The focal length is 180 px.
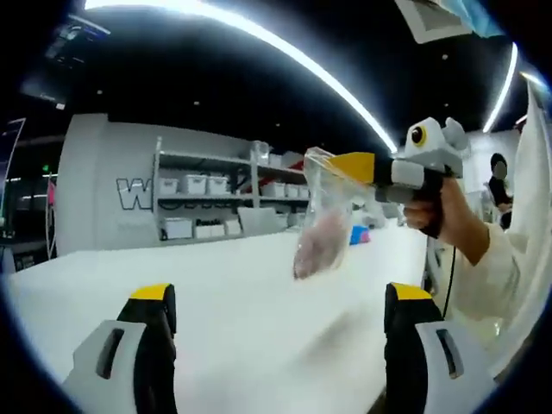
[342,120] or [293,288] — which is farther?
[342,120]

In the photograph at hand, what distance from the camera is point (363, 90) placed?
2.45 metres

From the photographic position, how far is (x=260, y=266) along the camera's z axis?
1.514 feet

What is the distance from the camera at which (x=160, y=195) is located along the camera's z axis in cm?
190.3

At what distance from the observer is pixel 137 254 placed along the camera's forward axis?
64.4 centimetres

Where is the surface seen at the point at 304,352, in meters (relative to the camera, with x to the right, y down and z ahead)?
(0.022, 0.125, 0.119)

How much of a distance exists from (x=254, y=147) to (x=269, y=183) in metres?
0.69

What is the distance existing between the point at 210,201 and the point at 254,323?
2.85 m

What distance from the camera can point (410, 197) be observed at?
0.501 ft

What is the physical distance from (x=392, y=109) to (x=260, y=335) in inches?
165.85

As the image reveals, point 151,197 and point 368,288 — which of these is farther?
point 151,197

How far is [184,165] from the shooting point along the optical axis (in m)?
2.47

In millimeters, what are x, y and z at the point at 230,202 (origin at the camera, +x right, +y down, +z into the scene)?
(-846, -73, 3099)

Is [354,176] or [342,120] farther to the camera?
[342,120]

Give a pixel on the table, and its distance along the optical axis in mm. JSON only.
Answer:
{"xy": [215, 293], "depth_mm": 272}

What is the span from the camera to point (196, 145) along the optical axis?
2963mm

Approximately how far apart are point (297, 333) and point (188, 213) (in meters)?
2.97

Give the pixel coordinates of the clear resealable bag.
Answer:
(323, 231)

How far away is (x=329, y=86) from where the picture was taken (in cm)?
238.5
